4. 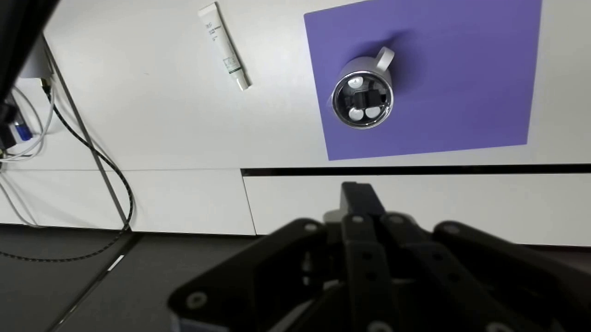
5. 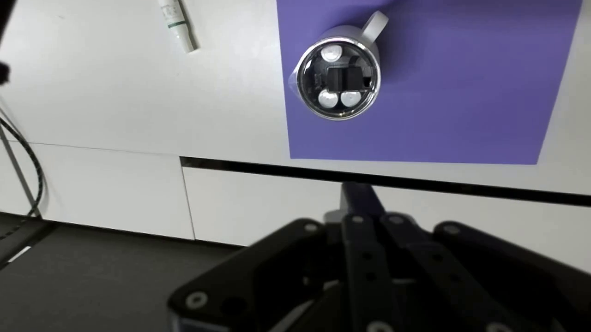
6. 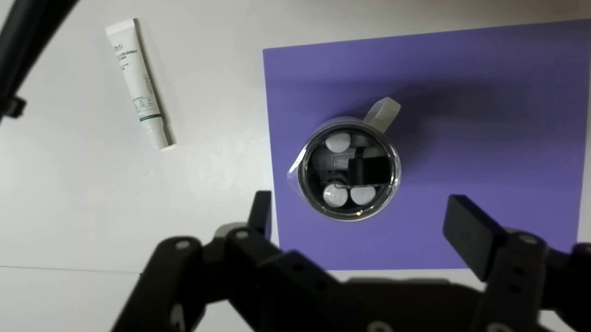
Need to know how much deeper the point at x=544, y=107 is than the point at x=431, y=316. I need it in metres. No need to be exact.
0.26 metres
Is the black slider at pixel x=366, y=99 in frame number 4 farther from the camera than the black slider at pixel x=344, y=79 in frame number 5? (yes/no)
yes
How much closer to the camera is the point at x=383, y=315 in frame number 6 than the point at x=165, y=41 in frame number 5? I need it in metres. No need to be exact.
0.39 metres
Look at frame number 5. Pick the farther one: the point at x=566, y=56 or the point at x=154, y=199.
the point at x=154, y=199
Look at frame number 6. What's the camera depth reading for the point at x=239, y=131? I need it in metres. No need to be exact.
0.39 metres
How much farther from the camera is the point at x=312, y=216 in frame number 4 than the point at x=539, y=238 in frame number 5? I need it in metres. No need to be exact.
0.22 metres
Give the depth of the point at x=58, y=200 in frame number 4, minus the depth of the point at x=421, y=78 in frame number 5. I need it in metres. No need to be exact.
0.44 metres
